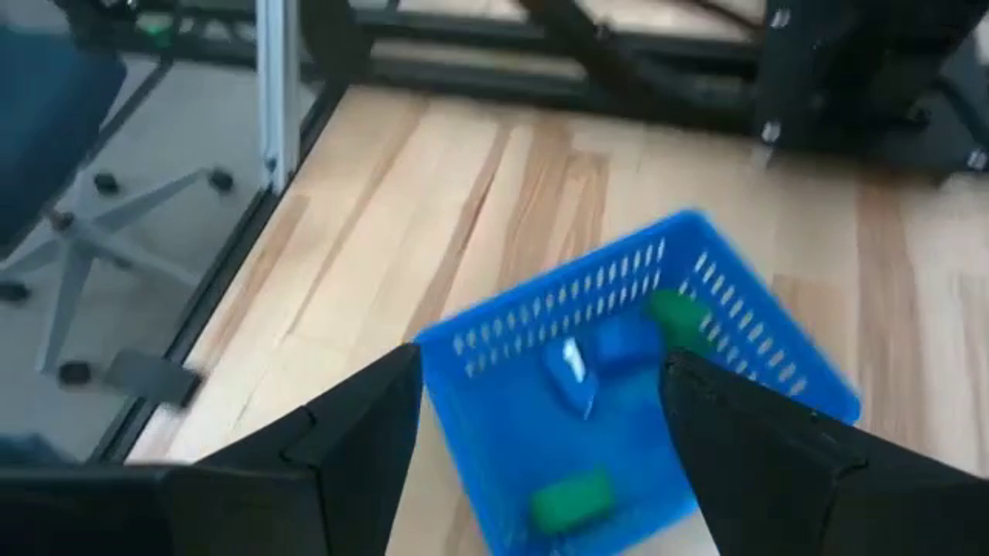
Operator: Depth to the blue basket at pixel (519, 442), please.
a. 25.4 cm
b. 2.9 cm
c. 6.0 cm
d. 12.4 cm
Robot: a. 25.4 cm
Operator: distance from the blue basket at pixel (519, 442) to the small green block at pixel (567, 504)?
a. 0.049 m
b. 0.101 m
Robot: a. 0.049 m
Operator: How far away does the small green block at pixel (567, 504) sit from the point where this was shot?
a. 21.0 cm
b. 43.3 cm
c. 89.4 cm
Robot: a. 21.0 cm
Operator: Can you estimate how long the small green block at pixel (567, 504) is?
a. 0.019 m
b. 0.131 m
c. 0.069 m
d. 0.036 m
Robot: d. 0.036 m
